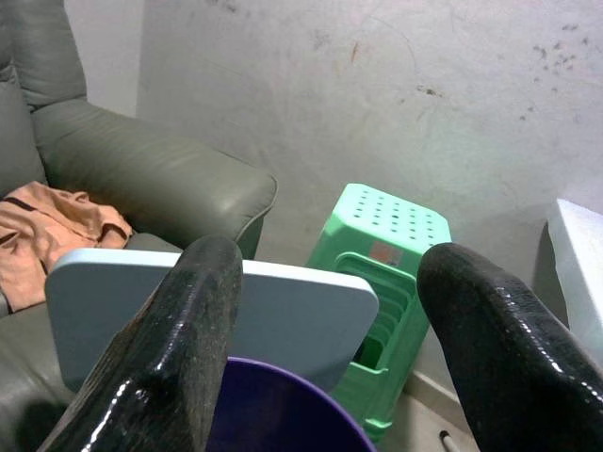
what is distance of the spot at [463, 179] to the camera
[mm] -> 924
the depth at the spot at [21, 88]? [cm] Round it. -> 83
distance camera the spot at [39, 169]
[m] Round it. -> 0.84
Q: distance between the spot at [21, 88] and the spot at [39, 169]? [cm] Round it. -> 18
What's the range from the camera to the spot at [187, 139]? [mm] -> 891
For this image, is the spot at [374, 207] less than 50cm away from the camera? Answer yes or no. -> No
